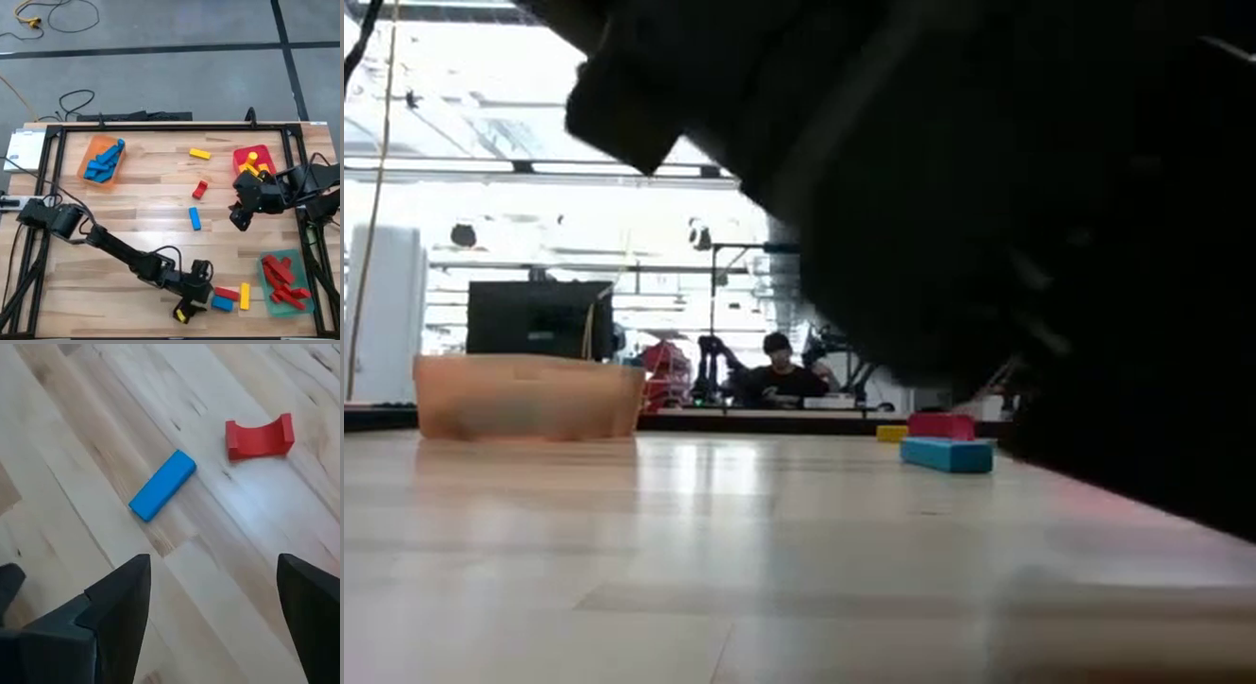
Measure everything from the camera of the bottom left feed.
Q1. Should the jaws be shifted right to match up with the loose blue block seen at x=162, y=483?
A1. Nope

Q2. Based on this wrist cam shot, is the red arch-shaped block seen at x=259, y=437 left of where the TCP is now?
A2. Nope

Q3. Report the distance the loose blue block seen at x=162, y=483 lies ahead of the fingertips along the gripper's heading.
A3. 19.8 centimetres

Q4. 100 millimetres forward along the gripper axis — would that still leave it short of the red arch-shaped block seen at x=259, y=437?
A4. Yep

